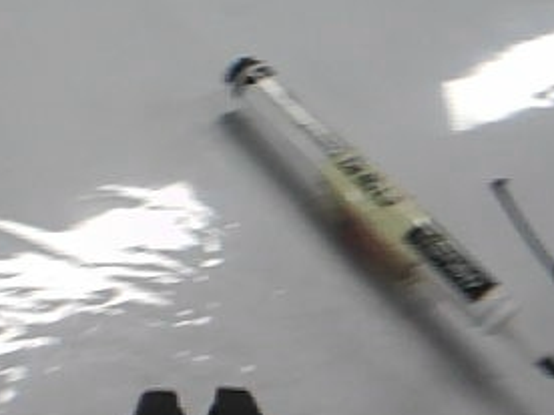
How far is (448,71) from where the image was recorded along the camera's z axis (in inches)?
15.26

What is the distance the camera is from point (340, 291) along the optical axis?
31.4 centimetres

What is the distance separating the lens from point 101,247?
29.5 centimetres

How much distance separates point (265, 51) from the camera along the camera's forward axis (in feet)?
1.189

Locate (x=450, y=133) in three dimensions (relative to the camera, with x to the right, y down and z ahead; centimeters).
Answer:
(6.3, -2.7, 36.9)

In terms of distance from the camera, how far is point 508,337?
0.325 meters

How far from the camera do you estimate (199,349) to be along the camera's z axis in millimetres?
287

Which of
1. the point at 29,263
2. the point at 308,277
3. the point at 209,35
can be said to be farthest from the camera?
the point at 209,35

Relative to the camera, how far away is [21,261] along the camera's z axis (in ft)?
0.930

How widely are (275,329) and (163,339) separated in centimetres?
3.5

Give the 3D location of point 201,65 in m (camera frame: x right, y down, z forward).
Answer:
(-0.027, -0.051, 0.349)

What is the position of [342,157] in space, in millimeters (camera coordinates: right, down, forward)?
(21, -17, 328)

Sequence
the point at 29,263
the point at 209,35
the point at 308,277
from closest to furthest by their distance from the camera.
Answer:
the point at 29,263, the point at 308,277, the point at 209,35

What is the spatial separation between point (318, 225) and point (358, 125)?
49 millimetres

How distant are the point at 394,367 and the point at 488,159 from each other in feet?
0.329

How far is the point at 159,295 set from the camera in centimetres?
29.3

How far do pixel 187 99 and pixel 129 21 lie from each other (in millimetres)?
38

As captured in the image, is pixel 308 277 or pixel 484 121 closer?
pixel 308 277

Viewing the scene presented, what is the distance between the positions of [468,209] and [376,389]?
3.29 inches

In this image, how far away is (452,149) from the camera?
1.195 ft

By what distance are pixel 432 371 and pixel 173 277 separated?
84mm

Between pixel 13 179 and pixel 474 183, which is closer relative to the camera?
pixel 13 179

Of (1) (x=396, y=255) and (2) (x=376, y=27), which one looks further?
(2) (x=376, y=27)
